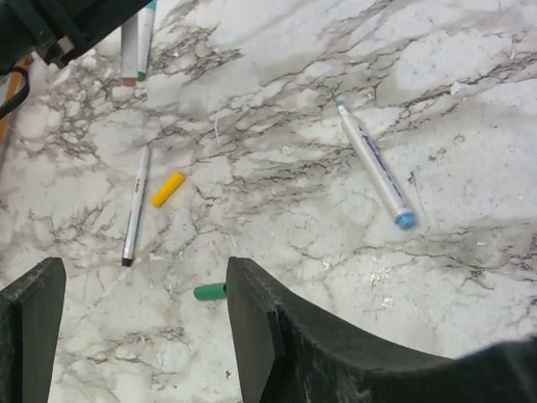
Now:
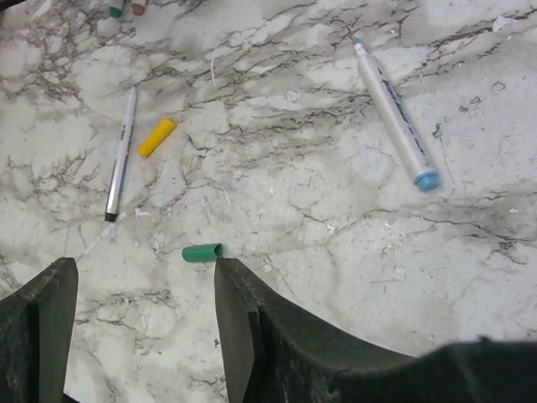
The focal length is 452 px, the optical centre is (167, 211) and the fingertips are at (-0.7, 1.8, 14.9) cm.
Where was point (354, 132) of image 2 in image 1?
[342, 180]
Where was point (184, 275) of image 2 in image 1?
[196, 313]
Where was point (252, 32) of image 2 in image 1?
[250, 96]
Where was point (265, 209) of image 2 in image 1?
[267, 250]
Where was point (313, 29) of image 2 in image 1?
[302, 93]
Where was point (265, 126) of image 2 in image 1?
[264, 177]
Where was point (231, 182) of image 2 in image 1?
[236, 227]
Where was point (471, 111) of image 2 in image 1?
[438, 160]
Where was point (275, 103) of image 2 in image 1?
[272, 157]
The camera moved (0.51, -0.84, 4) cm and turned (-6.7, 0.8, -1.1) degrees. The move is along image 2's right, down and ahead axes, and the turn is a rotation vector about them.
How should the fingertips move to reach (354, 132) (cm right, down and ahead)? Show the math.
Same point in image 1: (342, 180)
Lens distortion: small
Corrected for the turn = (342, 180) rotated by (6.7, -0.8, 1.1) degrees = (338, 130)
Parallax in x = 338 − 354 = -16 px
Pixels from centre = 338 − 167 = 171 px
Depth = (focal length × move right − pixels from centre × move ahead) / parallax = (452 × 0.51 − 171 × 4) / (-16) = (230.52 − 684) / (-16) = -453.48 / (-16) = 28.3 cm
Right of the camera = (x − centre x) × depth / focal length = (354 − 167) × 28.3 / 452 = 11.7 cm
Down from the camera = (y − centre y) × depth / focal length = (132 − 211) × 28.3 / 452 = -4.9 cm
Offset = (right, down, depth) − fingertips = (11.7, -4.9, 28.3) − (-0.7, 1.8, 14.9) = (12.4, -6.7, 13.4) cm
Would the fingertips close on that exact spot? no
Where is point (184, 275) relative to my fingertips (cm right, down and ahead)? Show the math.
Same point in image 1: (196, 313)
Lens distortion: small
Corrected for the turn = (196, 313) rotated by (6.7, -0.8, 1.1) degrees = (188, 259)
Parallax in y = 259 − 275 = -16 px
Pixels from centre = 259 − 211 = 48 px
Depth = (focal length × move down − pixels from centre × move ahead) / parallax = (452 × (-0.84) − 48 × 4) / (-16) = (-379.68 − 192) / (-16) = -571.68 / (-16) = 35.7 cm
Right of the camera = (x − centre x) × depth / focal length = (184 − 167) × 35.7 / 452 = 1.3 cm
Down from the camera = (y − centre y) × depth / focal length = (275 − 211) × 35.7 / 452 = 5.1 cm
Offset = (right, down, depth) − fingertips = (1.3, 5.1, 35.7) − (-0.7, 1.8, 14.9) = (2.0, 3.3, 20.8) cm
Would the fingertips close on that exact spot? no
